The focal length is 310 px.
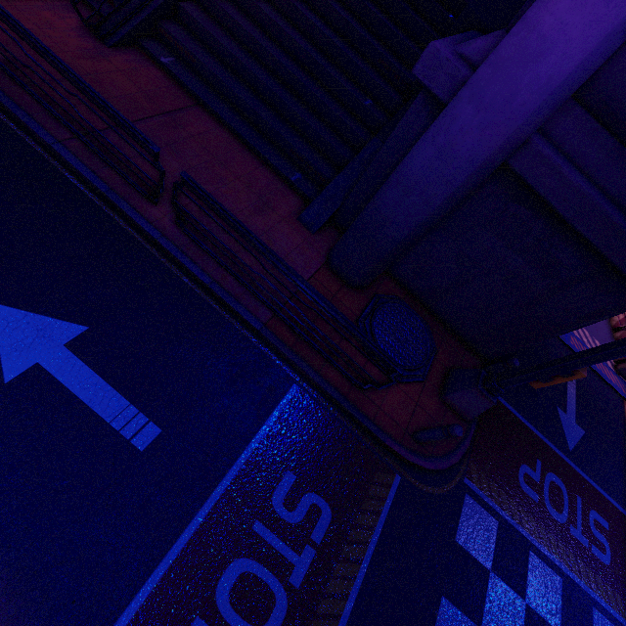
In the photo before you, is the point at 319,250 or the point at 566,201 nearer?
the point at 566,201

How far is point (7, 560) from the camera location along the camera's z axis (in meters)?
3.44

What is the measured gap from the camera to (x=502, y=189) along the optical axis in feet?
18.5

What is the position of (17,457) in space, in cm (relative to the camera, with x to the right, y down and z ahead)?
(-362, 176, 383)

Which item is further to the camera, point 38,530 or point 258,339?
point 258,339

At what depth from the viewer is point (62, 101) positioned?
6.11m

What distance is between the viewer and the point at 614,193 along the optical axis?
16.2ft

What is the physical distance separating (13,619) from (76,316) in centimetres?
352

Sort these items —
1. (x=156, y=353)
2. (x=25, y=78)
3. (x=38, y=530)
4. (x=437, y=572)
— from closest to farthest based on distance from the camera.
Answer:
(x=38, y=530) < (x=156, y=353) < (x=437, y=572) < (x=25, y=78)

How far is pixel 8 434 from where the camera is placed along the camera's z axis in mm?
3879

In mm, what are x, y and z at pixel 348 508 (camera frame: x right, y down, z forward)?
(600, 3280, 5262)

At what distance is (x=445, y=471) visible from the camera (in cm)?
641

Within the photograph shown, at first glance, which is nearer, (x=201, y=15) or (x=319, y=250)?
(x=319, y=250)

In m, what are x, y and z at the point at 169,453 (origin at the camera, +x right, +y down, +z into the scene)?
(-2.07, 2.02, 4.51)

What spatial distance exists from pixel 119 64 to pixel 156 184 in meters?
4.17

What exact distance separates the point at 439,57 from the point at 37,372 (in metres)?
7.41

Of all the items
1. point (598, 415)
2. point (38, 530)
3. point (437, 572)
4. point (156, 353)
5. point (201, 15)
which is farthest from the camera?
point (598, 415)

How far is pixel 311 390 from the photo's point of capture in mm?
5910

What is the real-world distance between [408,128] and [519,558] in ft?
28.5

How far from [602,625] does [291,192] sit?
37.8ft

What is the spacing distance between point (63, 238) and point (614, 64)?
28.6ft

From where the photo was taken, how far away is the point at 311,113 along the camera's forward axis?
26.9ft

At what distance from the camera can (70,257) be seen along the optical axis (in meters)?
5.10
